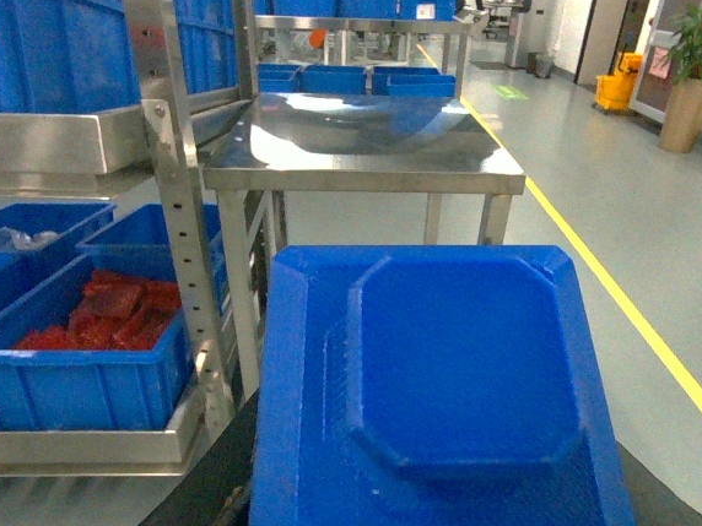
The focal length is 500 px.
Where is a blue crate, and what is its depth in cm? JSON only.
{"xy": [482, 433], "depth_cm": 6.0}
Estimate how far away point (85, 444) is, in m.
0.879
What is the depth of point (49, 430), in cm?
87.3
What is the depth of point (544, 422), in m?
0.061
